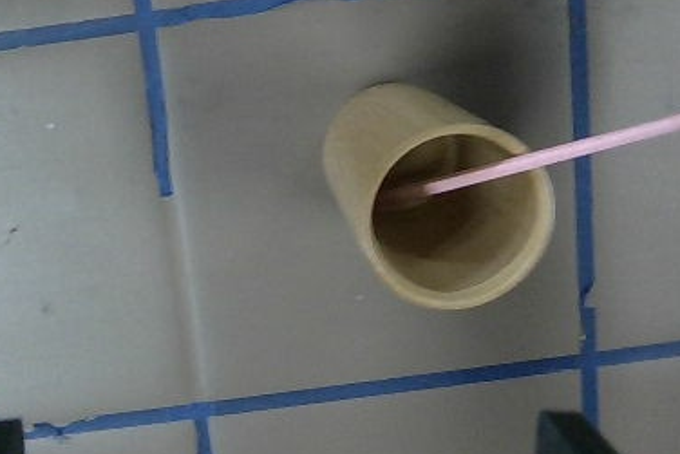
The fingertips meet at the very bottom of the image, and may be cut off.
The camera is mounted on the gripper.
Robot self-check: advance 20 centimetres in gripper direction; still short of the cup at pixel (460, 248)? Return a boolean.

True

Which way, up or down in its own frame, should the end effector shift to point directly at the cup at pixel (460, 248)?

Down

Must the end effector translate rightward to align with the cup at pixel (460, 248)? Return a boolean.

True

